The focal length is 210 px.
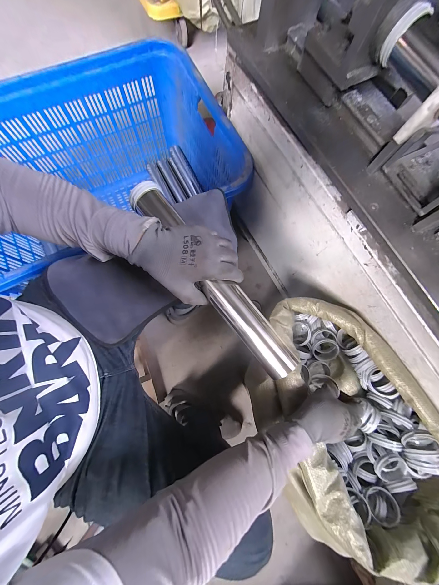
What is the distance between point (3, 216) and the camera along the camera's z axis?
0.28 metres

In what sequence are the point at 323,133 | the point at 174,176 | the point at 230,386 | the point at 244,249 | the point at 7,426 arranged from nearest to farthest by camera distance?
the point at 7,426 → the point at 323,133 → the point at 230,386 → the point at 244,249 → the point at 174,176

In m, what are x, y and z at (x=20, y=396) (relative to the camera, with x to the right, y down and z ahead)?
(-0.223, 0.118, 0.226)

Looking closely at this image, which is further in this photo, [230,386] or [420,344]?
[230,386]

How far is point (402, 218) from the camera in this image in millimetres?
387

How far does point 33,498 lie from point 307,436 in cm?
34.7

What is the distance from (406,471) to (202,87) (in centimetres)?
105.8

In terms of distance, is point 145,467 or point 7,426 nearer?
point 7,426

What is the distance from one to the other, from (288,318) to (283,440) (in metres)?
0.26

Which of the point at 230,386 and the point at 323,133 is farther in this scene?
the point at 230,386

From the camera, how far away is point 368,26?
0.32 m

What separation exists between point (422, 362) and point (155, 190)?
1.912ft

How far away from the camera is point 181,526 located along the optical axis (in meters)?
0.23

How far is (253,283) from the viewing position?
34.58 inches

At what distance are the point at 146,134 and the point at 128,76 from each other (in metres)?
0.18

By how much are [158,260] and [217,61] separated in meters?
1.42

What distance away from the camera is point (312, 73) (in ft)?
1.39

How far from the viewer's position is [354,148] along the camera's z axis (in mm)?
421

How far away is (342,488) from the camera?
37.3 cm

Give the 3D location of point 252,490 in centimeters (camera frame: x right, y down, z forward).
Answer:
(4.4, 27.0, 27.0)

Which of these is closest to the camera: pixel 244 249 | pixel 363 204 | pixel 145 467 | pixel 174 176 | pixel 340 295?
pixel 145 467

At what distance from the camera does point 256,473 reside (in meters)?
0.28

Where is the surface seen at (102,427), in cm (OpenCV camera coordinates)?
(-20.4, 23.7, 34.8)
